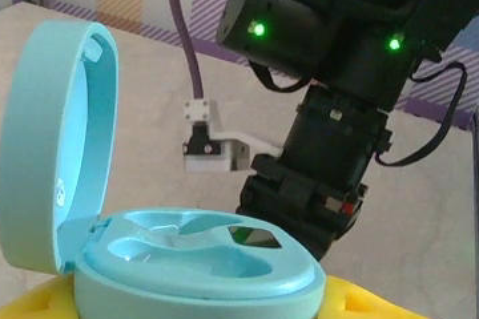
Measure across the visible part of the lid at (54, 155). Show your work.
Actual size ~ 4.1 cm
Opposite edges: (38, 270), (73, 21)
Size in pixels = sqrt((73 - 38)**2 + (270 - 21)**2) = 251 px
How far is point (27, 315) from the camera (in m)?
0.07
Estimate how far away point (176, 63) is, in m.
0.73
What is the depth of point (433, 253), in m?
0.46
